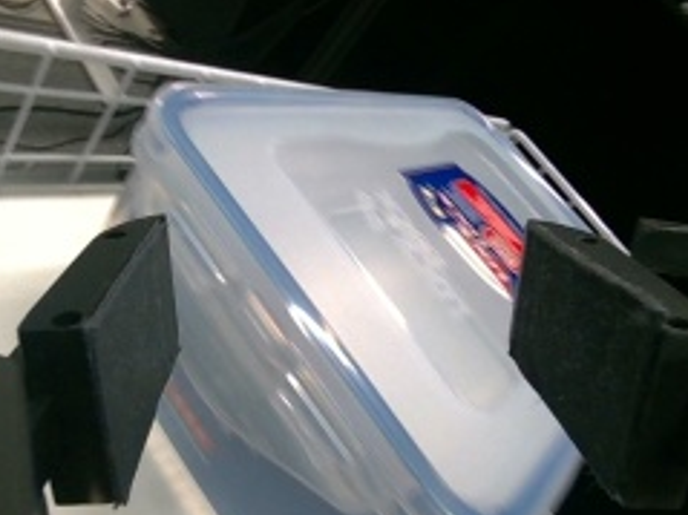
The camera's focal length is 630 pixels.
[request] Estimate the camera's range to the spot at pixel [154, 481]. (in cm)
[reply] 35.4
[request] Checking: how far is the spot at pixel [677, 237] from my camera right now (cm)?
[reply] 29.4
[request] The spot at pixel [15, 228] — depth (cm)?
[reply] 41.3
[request] Which is the far one, the spot at pixel [640, 473] or the spot at pixel [643, 248]?
[reply] spot at pixel [643, 248]
[request] Depth to the spot at pixel [7, 409], please. (in cm)
[reply] 6.4
